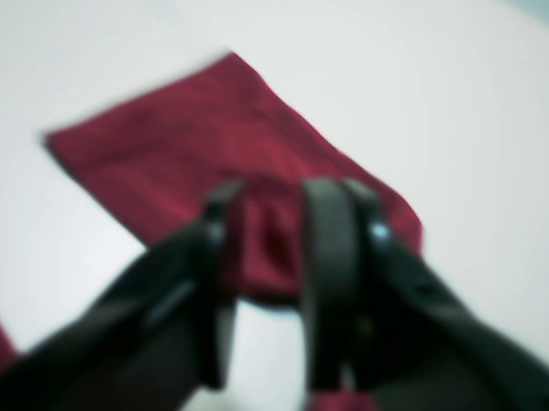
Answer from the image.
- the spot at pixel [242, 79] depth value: 0.247 meters.
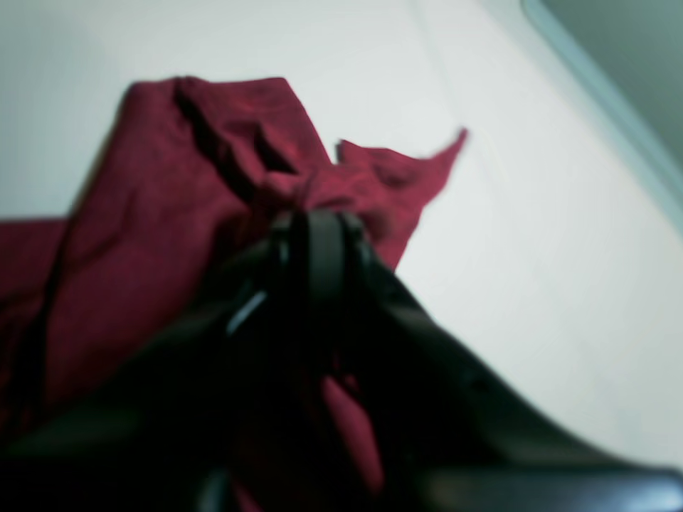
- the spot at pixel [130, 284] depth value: 0.127 meters.
